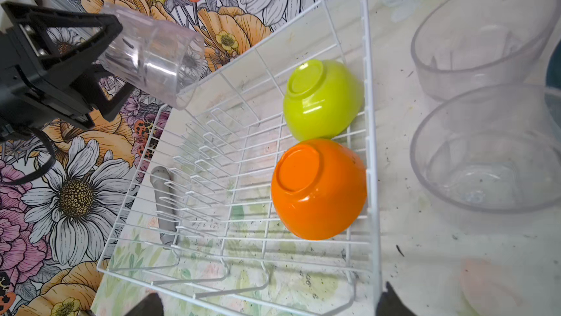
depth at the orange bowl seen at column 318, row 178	21 cm
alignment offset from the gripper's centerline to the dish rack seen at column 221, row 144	Left 10 cm; down 7 cm
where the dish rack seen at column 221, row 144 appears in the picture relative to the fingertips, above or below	Above
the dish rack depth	50 cm
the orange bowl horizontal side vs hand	Right
